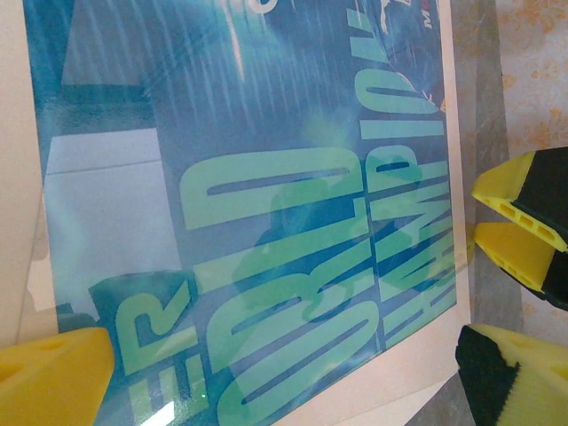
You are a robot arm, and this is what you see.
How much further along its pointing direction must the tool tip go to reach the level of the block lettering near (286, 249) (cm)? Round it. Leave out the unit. 6
